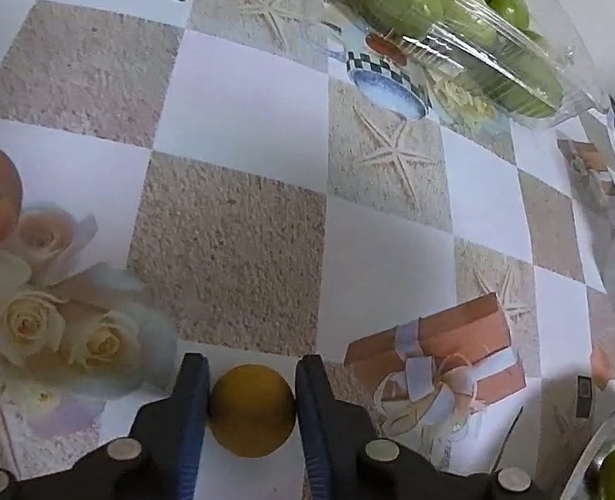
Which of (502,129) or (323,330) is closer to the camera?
(323,330)

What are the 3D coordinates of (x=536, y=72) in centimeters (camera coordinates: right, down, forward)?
(13.7, -10.1, 21.7)

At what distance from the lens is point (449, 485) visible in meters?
0.074

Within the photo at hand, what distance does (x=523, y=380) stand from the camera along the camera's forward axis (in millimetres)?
193

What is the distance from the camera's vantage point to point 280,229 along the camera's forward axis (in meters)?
0.155

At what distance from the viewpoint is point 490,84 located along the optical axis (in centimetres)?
24.0

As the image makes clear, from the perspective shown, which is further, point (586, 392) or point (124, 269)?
point (586, 392)

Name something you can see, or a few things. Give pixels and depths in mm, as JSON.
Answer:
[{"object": "small round yellow fruit", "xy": [251, 408], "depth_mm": 113}]

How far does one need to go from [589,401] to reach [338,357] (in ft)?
0.612

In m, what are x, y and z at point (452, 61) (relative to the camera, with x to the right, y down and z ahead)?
(0.089, -0.111, 0.237)

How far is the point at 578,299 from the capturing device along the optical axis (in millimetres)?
239

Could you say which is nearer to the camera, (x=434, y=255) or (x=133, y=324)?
(x=133, y=324)

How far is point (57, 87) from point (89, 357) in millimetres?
96

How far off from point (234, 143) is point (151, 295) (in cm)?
6.4

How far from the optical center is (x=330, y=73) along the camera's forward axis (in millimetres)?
192

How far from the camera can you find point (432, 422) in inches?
6.38

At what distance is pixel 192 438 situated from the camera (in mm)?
89

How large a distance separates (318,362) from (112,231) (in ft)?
0.246
